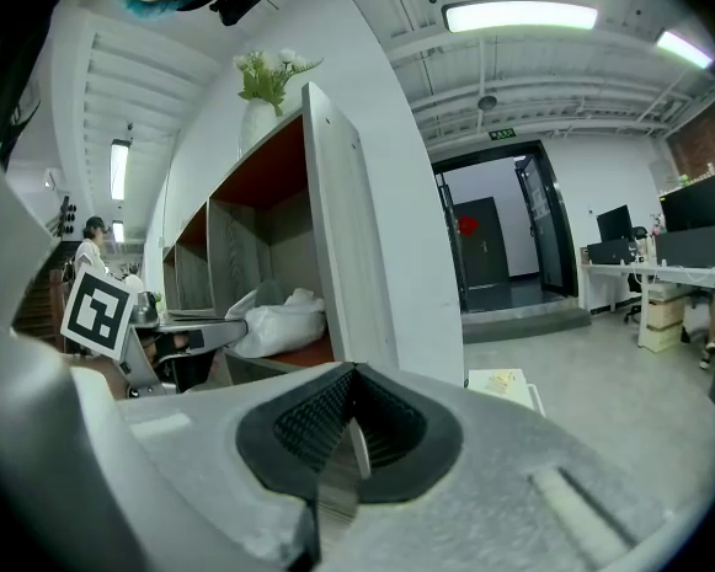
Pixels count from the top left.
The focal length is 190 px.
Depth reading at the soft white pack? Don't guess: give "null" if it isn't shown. 0.219 meters
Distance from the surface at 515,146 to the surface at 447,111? 1.350 meters
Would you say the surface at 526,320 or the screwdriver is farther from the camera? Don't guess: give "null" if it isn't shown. null
